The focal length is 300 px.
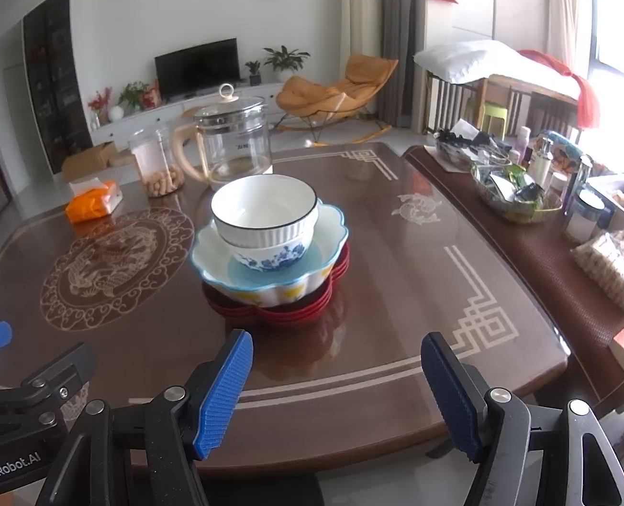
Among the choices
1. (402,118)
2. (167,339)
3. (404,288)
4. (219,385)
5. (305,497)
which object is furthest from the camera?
(402,118)

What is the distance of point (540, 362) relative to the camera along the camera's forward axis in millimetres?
255

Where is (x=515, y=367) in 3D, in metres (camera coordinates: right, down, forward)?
(0.230, 0.131, 0.259)

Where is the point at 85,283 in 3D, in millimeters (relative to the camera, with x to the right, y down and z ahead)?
(-407, 52, 413)

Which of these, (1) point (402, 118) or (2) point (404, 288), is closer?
(2) point (404, 288)

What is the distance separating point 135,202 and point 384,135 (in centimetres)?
211.1

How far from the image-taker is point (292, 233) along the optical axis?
0.925 ft

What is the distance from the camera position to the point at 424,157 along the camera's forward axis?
0.874 meters

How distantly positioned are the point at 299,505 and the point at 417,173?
65.1cm

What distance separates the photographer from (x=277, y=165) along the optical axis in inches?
27.17

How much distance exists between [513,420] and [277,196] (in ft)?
1.058

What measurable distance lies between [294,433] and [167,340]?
0.196m

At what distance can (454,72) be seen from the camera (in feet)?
4.309

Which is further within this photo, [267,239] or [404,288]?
[404,288]

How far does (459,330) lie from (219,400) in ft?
1.015

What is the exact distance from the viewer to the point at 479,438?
0.058m

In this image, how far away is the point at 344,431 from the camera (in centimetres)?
23.8

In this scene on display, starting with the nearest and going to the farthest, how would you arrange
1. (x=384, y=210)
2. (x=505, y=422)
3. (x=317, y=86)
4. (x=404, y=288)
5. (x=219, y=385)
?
(x=505, y=422) < (x=219, y=385) < (x=404, y=288) < (x=384, y=210) < (x=317, y=86)

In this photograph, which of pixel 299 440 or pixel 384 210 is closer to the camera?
pixel 299 440

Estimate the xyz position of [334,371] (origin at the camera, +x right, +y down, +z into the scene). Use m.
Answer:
(0.022, 0.123, 0.289)

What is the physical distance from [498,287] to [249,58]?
300.8 centimetres

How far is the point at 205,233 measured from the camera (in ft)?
1.130

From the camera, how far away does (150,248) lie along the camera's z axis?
0.475 metres
